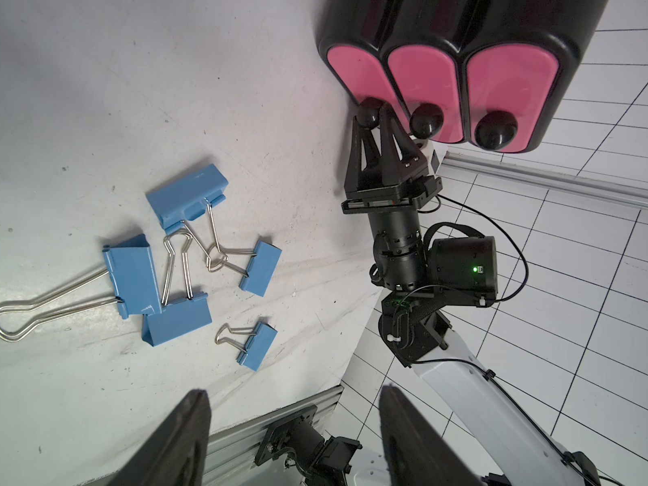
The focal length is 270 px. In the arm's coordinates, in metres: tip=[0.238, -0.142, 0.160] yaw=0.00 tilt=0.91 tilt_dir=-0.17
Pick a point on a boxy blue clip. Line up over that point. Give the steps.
Boxy blue clip: pixel (177, 203)
Spot straight below the gripper: (107, 248)
Gap right in the image ≈ 0.047 m
Gap up in the image ≈ 0.012 m
Image right, in the arm's axes = (cos(yaw), sin(yaw)) = (cos(0.00), sin(0.00)) = (1.000, 0.000)
Image up, in the arm's axes = (-sin(yaw), cos(yaw)) = (0.000, 1.000)
Move = gap right × image right + gap up × image up = 0.047 × (1.000, 0.000) + 0.012 × (0.000, 1.000) = (0.047, 0.012) m
Goal = tip + move = (0.238, -0.142) + (0.047, 0.012) = (0.285, -0.130) m
Distance to move = √(0.047² + 0.012²) = 0.049 m
Already lined up (within 0.02 m)? 0.049 ≥ 0.02, so no
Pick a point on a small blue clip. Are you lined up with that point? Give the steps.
Small blue clip: pixel (261, 267)
Spot straight below the gripper: (107, 248)
Gap right in the image ≈ 0.120 m
Gap up in the image ≈ -0.085 m
Image right, in the arm's axes = (cos(yaw), sin(yaw)) = (cos(0.00), sin(0.00)) = (1.000, 0.000)
Image up, in the arm's axes = (-sin(yaw), cos(yaw)) = (0.000, 1.000)
Move = gap right × image right + gap up × image up = 0.120 × (1.000, 0.000) + (-0.085) × (0.000, 1.000) = (0.120, -0.085) m
Goal = tip + move = (0.238, -0.142) + (0.120, -0.085) = (0.358, -0.227) m
Distance to move = √(0.120² + (-0.085)²) = 0.147 m
Lined up (within 0.02 m)? 0.147 ≥ 0.02, so no
